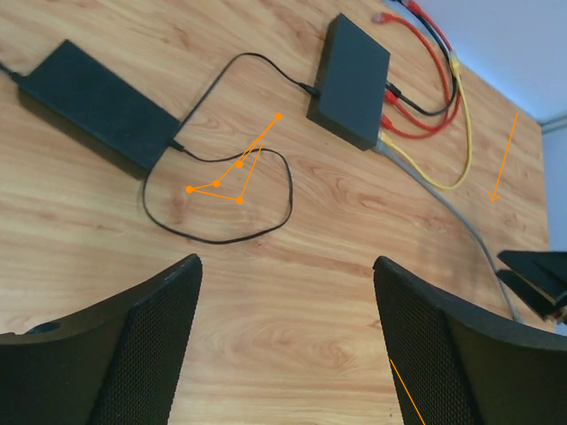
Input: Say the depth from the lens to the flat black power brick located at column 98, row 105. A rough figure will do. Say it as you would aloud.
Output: Eleven inches.
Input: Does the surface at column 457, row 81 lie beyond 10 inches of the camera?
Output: Yes.
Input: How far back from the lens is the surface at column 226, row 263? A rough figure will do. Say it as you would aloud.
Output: Thirteen inches.
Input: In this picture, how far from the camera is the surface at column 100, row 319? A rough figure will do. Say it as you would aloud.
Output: Three inches.
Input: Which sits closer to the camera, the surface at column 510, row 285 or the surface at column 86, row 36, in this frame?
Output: The surface at column 86, row 36.
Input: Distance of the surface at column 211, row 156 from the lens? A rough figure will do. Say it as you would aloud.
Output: Fourteen inches.
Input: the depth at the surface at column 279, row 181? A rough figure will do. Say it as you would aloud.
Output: Fifteen inches.
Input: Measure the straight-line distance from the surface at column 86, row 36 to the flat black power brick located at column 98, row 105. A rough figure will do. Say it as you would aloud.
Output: Three inches.
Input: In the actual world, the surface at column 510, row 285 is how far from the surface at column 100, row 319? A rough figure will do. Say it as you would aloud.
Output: Twenty-two inches.
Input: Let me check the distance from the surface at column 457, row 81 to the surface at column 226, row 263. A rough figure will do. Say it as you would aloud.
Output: Twenty-two inches.
